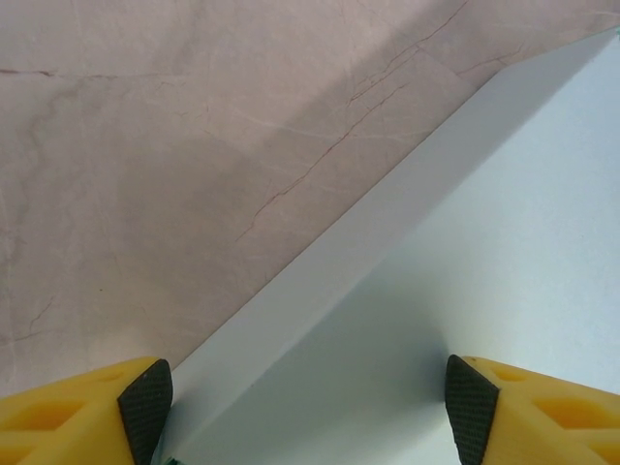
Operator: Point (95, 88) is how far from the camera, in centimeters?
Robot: about 9.8 centimeters
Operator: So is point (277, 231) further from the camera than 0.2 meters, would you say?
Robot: no
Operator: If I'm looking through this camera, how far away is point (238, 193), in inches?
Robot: about 4.4 inches
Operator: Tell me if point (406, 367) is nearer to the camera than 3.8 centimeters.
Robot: no
